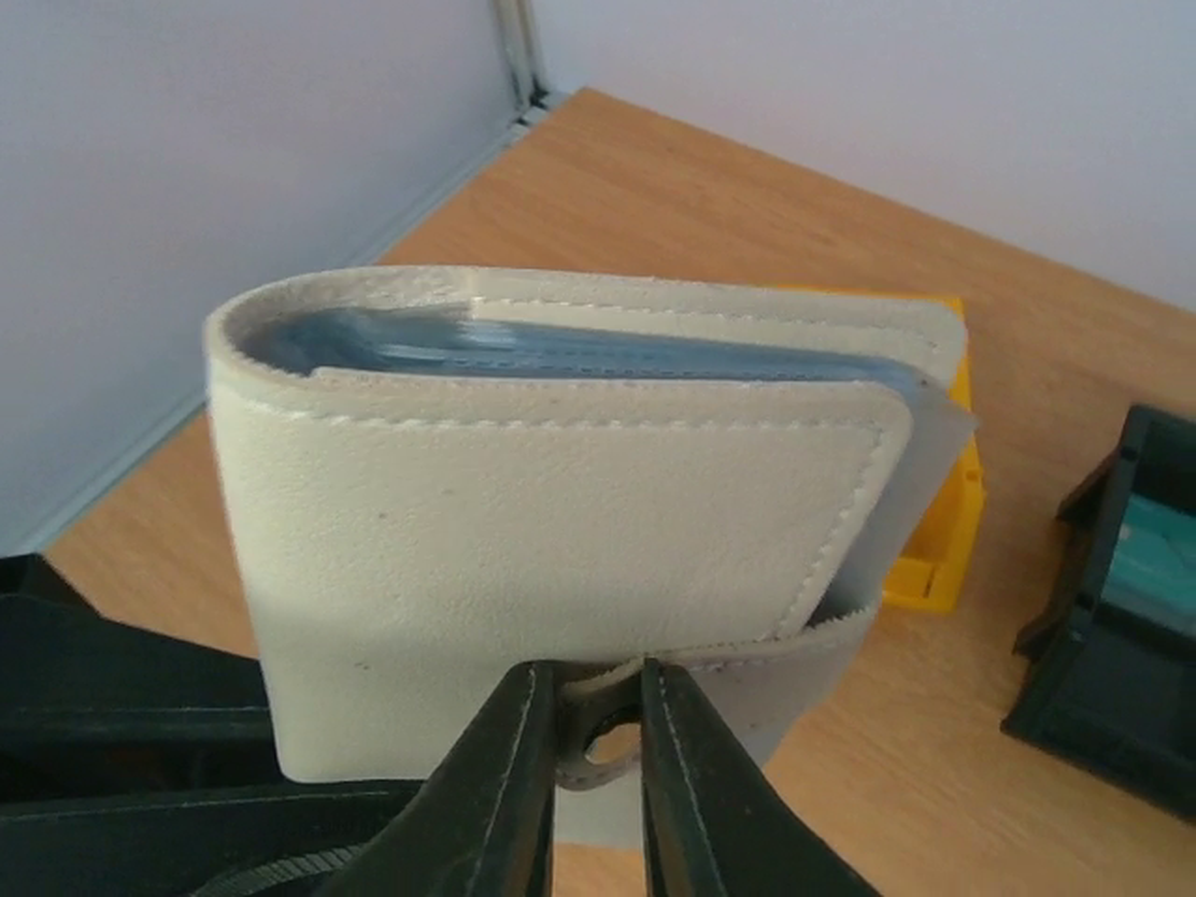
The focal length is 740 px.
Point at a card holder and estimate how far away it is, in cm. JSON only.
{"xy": [686, 477], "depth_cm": 7.3}
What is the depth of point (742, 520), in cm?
7.8
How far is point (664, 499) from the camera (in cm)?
7.5
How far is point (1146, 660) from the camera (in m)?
0.389
